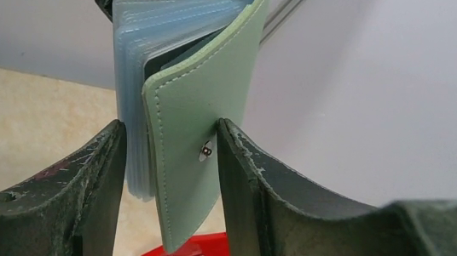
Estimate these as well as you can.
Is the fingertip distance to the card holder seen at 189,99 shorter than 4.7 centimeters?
Yes
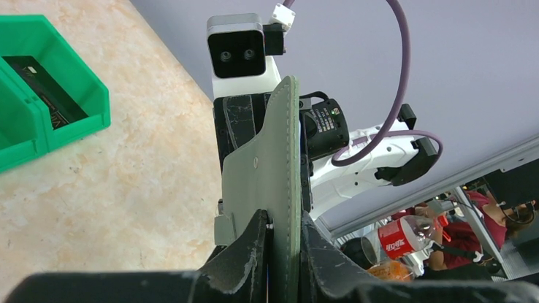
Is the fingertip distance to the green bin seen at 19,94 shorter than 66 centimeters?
Yes
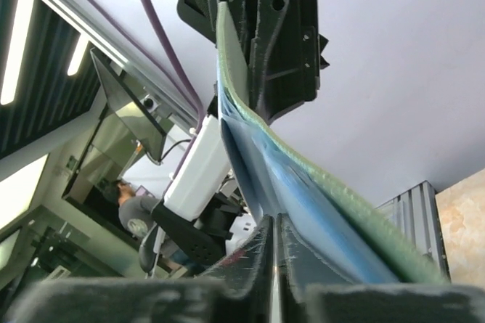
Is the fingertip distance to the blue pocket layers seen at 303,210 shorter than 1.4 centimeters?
No
